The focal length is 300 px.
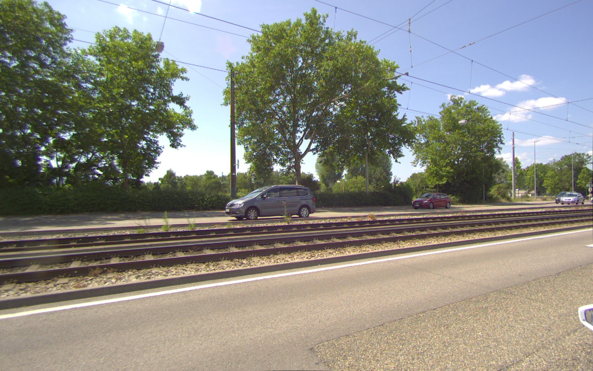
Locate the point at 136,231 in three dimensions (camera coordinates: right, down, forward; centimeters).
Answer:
(-520, 133, 978)

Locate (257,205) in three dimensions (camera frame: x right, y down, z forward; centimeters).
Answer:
(-202, 81, 1473)

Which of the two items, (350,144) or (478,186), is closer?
(350,144)

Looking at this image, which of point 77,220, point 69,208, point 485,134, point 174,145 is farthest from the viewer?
point 485,134

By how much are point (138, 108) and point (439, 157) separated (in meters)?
37.0

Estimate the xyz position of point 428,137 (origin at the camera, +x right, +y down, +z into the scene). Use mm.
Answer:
(18523, -6910, 43380)

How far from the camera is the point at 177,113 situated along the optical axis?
81.6 feet

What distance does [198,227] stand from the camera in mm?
11548

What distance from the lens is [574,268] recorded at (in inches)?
225

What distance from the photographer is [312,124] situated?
27065 mm

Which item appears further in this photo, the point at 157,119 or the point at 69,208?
the point at 157,119

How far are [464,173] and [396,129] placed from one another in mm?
19322

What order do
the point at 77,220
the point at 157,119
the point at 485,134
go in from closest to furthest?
the point at 77,220
the point at 157,119
the point at 485,134

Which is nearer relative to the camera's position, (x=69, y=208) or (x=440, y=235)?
(x=440, y=235)

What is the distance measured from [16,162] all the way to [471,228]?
84.6 ft

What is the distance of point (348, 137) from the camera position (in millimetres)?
33100

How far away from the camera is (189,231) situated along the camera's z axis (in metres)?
10.5

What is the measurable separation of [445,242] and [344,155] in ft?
95.5

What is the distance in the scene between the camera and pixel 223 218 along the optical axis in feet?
47.7

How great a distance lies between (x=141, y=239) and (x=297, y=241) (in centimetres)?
432

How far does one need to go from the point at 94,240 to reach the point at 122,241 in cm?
144

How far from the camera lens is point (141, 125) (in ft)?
80.1

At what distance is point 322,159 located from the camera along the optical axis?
33.1 meters
